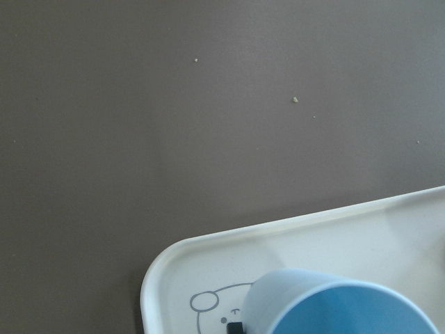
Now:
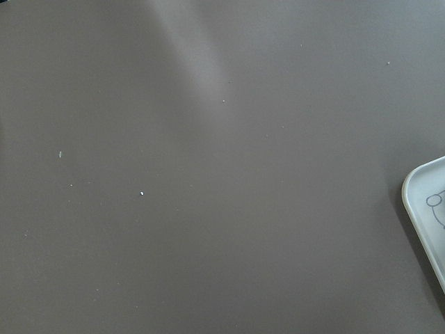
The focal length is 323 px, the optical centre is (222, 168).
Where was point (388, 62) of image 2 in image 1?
[196, 60]
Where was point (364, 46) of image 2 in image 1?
[165, 27]
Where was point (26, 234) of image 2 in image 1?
out of view
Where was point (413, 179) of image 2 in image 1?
[175, 259]
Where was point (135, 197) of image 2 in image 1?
out of view
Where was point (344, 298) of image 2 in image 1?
out of view
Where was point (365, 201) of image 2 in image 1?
[82, 283]
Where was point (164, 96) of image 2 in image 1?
out of view
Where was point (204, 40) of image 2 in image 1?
out of view
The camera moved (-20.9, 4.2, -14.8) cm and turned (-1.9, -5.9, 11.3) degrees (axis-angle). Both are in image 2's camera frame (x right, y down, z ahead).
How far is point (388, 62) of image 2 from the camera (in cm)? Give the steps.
In image 1: (196, 60)
Lens distortion: small
With the camera's turn undone = (196, 60) rotated by (1.9, 5.9, -11.3) degrees = (207, 53)
Parallax in x = 207 - 388 = -181 px
Pixels from centre = 207 - 222 = -15 px
Depth = (focal length · move right - pixels from centre · move ahead) / parallax = (323 · (-20.9) - (-15) · (-14.8)) / (-181) = (-6750.7 - 222) / (-181) = -6972.7 / (-181) = 38.5 cm
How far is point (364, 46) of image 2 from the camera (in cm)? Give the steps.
In image 1: (165, 27)
Lens distortion: small
With the camera's turn undone = (165, 27) rotated by (1.9, 5.9, -11.3) degrees = (171, 27)
Parallax in x = 171 - 364 = -193 px
Pixels from centre = 171 - 222 = -51 px
Depth = (focal length · move right - pixels from centre · move ahead) / parallax = (323 · (-20.9) - (-51) · (-14.8)) / (-193) = (-6750.7 - 754.8) / (-193) = -7505.5 / (-193) = 38.9 cm
